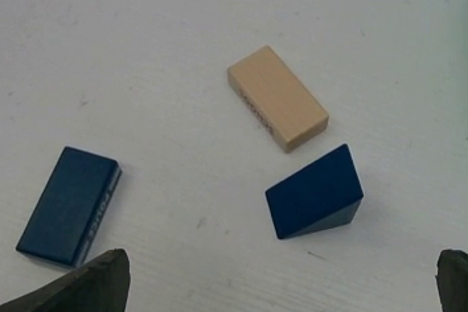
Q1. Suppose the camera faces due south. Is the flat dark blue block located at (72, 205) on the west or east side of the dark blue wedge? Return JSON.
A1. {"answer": "east"}

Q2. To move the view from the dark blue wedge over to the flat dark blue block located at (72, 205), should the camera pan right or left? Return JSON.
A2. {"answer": "left"}

